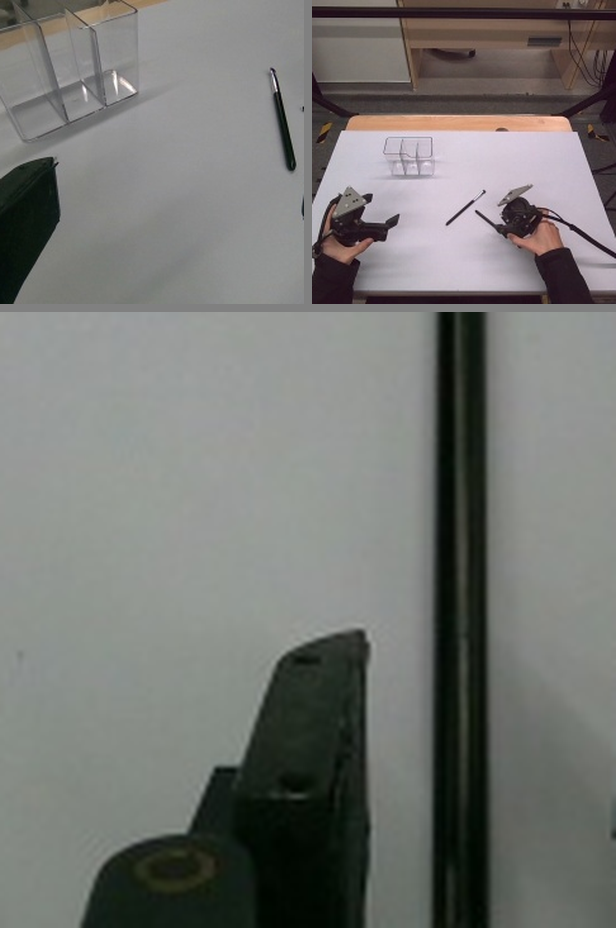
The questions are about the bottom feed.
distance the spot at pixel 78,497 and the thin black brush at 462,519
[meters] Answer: From the spot at pixel 78,497 to the thin black brush at 462,519 it is 0.056 meters.
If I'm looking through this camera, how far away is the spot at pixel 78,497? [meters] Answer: The estimated depth of the spot at pixel 78,497 from the camera is 0.146 meters.
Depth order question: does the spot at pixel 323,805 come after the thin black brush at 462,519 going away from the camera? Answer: No.
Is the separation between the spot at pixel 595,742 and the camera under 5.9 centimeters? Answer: No.
